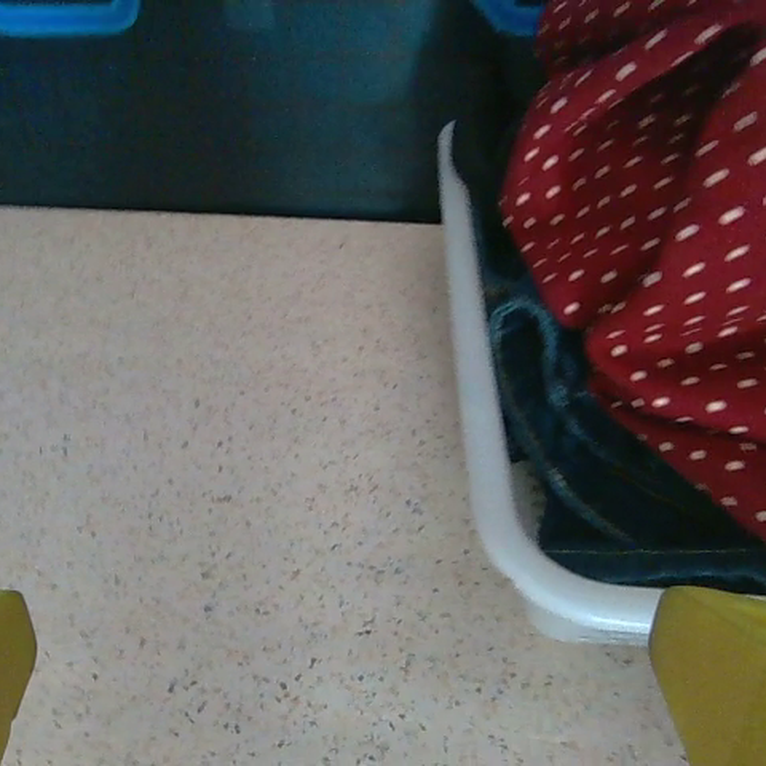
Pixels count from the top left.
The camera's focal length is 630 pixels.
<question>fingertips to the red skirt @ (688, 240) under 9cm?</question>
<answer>Nope</answer>
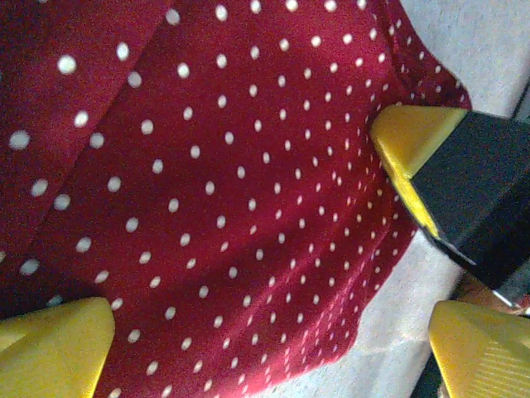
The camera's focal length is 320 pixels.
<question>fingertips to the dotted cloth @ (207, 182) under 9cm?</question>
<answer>Yep</answer>
